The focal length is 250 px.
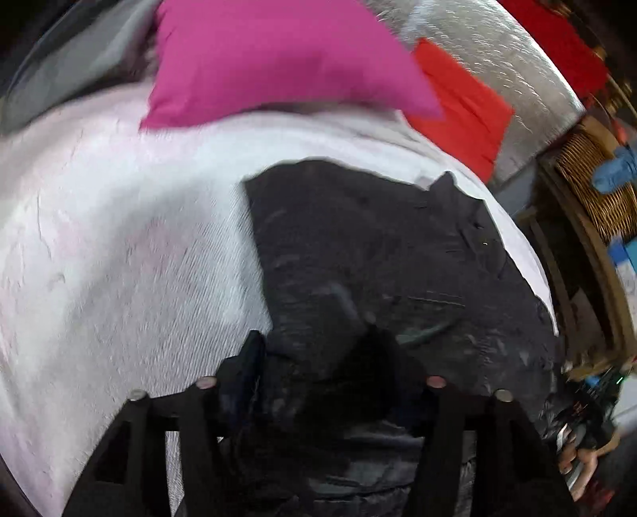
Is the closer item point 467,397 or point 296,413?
point 467,397

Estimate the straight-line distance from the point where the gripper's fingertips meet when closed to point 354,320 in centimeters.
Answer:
2.2

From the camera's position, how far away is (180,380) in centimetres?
9.9

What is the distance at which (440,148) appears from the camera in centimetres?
50.0

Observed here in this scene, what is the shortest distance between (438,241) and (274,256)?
16.4 centimetres

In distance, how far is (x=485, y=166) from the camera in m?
0.552

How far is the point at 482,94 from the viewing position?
0.473 meters

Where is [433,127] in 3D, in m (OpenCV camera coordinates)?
(0.289, -0.366, 0.488)

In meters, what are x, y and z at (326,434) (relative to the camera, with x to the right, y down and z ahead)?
(0.004, 0.079, 0.101)

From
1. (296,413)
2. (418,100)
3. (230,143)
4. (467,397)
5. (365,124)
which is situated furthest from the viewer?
(365,124)

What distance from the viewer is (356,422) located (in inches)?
4.30

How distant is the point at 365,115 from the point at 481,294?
0.977ft

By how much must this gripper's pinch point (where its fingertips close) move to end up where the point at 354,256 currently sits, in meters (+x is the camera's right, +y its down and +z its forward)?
(0.022, -0.045, 0.020)

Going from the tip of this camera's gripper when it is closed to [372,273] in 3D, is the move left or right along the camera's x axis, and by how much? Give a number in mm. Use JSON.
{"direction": "right", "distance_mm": 34}

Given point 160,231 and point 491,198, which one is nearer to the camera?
point 160,231

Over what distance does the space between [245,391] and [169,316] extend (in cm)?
6.5

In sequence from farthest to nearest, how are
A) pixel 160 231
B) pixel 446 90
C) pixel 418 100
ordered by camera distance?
pixel 446 90 → pixel 418 100 → pixel 160 231

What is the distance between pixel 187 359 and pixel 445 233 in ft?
0.807

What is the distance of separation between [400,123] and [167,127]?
1.220 ft

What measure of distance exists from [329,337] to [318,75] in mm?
242

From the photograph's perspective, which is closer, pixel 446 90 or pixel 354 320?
pixel 354 320

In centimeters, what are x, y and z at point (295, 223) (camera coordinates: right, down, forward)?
(-1.4, -3.0, 14.4)

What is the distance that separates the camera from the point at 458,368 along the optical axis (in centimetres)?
15.8

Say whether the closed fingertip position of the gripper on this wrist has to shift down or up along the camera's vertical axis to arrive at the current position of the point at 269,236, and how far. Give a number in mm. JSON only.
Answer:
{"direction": "up", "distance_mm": 56}

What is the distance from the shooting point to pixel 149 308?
0.108 m

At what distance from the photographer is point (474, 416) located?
58 millimetres

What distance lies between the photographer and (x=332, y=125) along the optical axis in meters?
0.292
